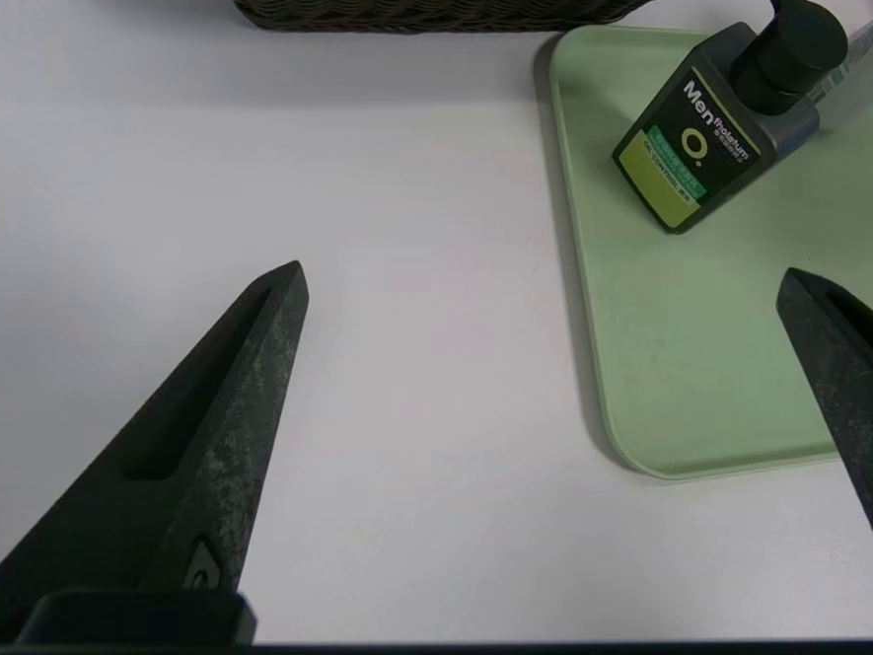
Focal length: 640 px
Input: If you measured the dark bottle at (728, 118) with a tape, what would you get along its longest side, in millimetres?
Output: approx. 134 millimetres
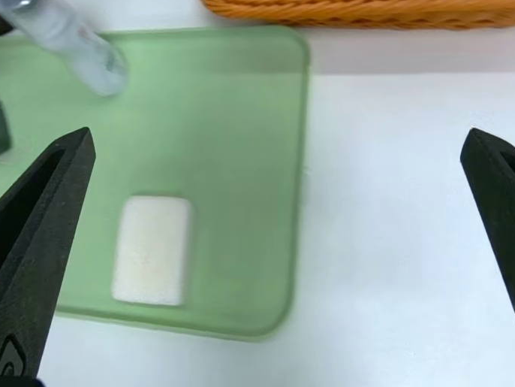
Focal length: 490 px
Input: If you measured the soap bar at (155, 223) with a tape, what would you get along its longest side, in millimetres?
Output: approx. 85 millimetres
